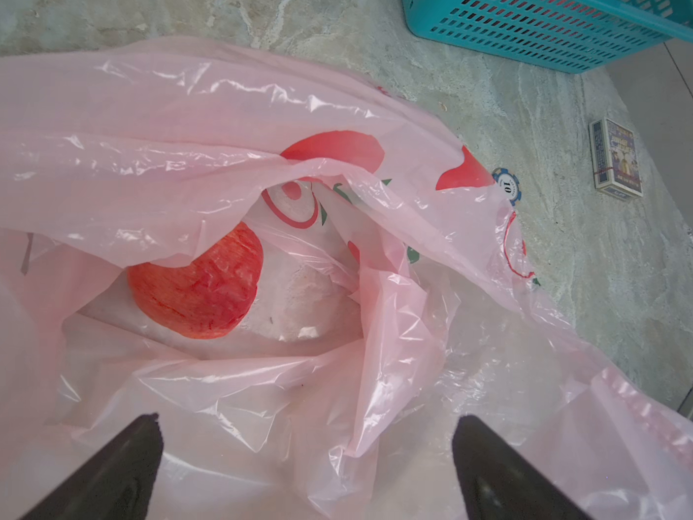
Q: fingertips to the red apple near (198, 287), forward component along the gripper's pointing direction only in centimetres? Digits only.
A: 7.4
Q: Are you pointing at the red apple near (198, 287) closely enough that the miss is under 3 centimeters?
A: No.
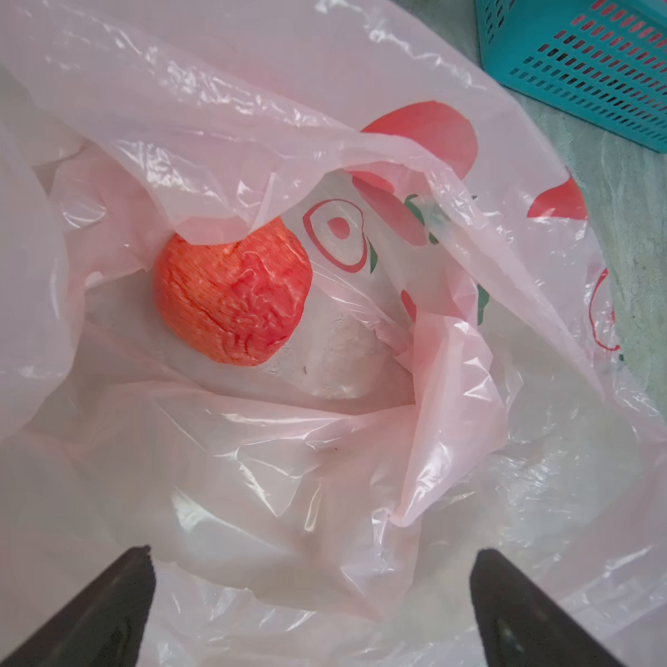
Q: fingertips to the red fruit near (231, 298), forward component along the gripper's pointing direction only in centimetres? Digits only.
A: 8.3
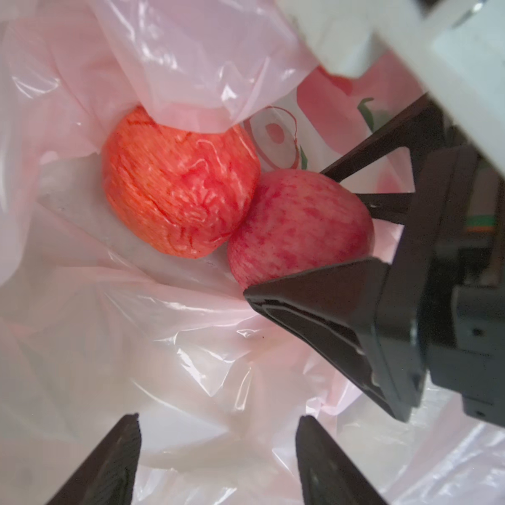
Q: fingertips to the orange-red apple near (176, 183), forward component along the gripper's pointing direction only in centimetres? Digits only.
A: 4.9
